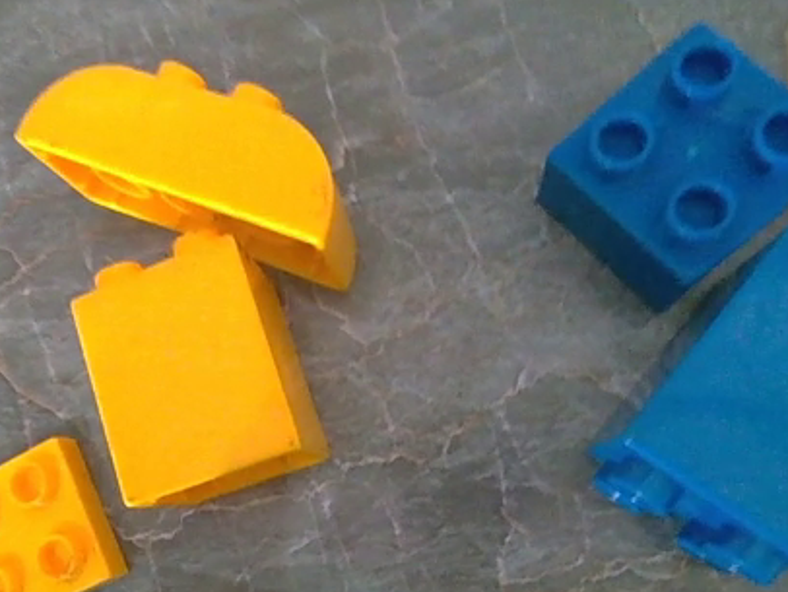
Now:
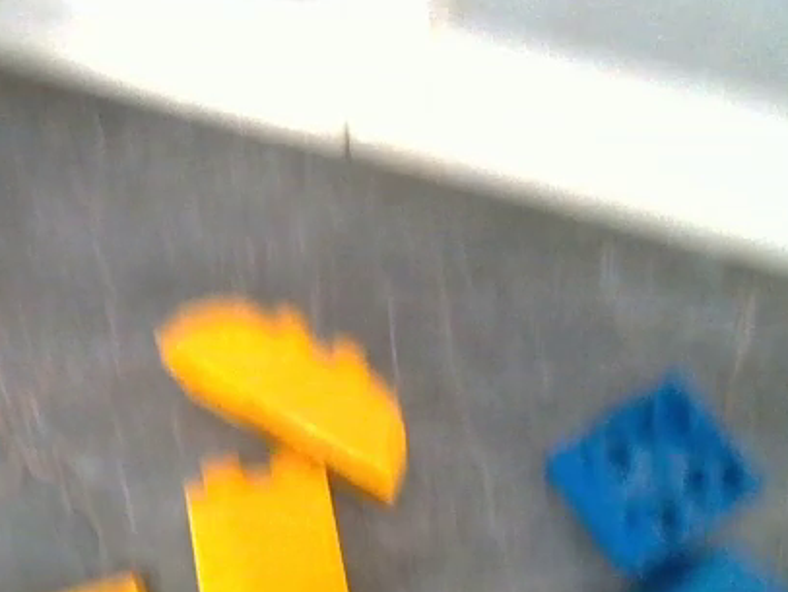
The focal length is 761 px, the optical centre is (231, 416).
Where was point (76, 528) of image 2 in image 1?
out of view
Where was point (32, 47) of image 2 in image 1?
out of view
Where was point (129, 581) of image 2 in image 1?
[58, 441]
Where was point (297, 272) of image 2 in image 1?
[201, 31]
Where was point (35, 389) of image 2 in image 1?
out of view
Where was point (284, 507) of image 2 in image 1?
[190, 294]
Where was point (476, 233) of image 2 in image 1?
out of view
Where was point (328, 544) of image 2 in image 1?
[251, 329]
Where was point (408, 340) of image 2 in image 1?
[347, 81]
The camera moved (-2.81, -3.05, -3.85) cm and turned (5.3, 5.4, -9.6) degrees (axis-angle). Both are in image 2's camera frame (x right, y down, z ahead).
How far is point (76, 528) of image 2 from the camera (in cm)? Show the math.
In image 1: out of view, so can't triangulate
Depth: about 20.7 cm
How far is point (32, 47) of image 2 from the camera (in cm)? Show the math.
In image 1: out of view, so can't triangulate
Depth: about 20.5 cm
